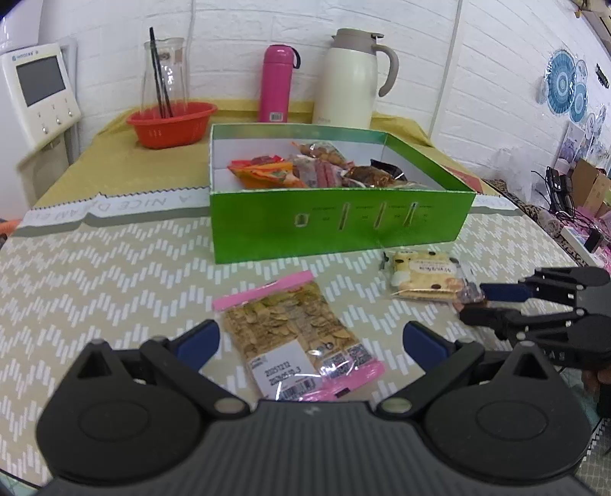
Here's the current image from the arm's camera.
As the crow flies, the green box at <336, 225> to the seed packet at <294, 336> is 112 millimeters.
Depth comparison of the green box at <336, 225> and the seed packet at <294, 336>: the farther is the green box.
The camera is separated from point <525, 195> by 731 millimeters.
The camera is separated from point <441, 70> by 627 millimeters.
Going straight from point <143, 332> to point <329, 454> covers 182 millimeters.
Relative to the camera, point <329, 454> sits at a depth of 43 millimeters.
